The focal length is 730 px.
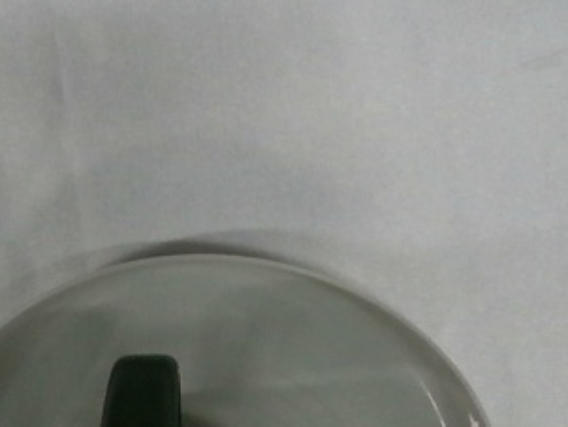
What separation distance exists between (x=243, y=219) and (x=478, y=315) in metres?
0.079

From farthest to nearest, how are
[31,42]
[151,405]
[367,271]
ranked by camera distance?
[367,271]
[31,42]
[151,405]

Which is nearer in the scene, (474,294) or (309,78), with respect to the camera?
(309,78)

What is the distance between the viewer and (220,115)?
0.689ft

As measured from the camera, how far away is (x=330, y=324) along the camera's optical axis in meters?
0.226

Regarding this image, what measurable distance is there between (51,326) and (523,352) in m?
0.148

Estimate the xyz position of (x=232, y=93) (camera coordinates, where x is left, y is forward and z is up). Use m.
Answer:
(0.015, 0.208, 0.034)

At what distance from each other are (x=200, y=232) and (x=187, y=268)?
0.012m

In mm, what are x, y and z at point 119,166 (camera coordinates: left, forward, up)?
(49, 212, 14)

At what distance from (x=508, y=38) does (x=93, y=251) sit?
0.134m

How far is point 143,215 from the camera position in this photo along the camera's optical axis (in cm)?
21.7

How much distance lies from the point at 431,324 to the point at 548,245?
42 mm

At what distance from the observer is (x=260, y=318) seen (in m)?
0.223

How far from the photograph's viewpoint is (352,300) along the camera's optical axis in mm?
227

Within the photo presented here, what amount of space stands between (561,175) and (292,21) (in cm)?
9.0

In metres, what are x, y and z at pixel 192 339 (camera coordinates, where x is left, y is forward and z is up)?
(0.029, 0.223, -0.039)

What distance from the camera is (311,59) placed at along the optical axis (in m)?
0.207

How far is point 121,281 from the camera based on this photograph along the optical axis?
0.706 ft

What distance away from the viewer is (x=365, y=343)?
228 millimetres

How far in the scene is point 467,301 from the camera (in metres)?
0.233

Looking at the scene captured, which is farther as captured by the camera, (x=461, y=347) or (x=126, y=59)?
(x=461, y=347)

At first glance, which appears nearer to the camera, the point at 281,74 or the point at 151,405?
the point at 151,405

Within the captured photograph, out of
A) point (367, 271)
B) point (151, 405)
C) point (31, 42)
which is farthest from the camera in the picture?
point (367, 271)
